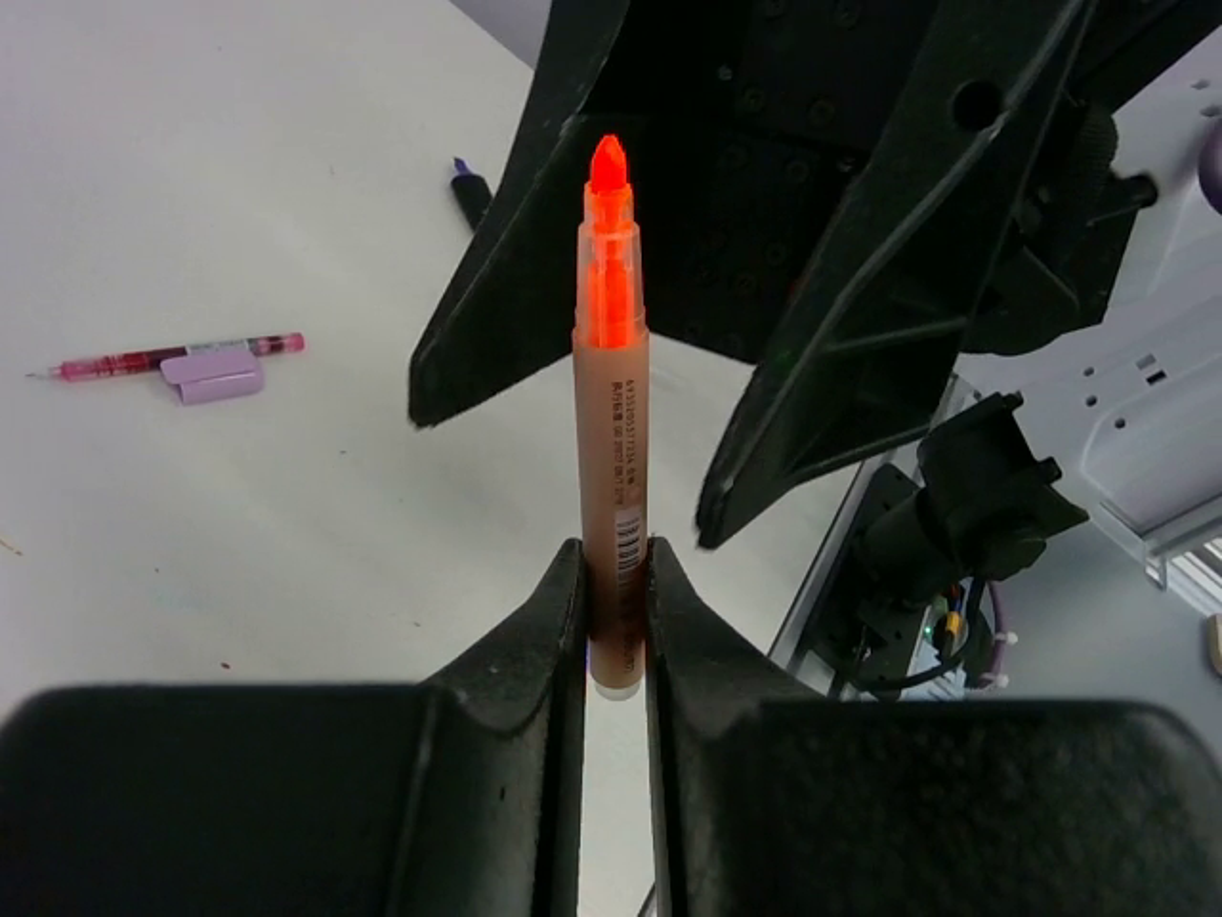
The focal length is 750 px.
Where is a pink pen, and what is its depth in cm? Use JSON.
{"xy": [142, 362], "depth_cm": 36.0}
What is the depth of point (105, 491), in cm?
32.7
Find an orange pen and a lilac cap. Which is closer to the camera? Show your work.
Orange pen: at (608, 335), depth ≈ 10.0 cm
Lilac cap: at (222, 373), depth ≈ 36.8 cm
Compare the depths: 10.0 < 36.8
Closer to the camera: orange pen
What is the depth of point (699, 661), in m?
0.09
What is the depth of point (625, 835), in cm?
34.6
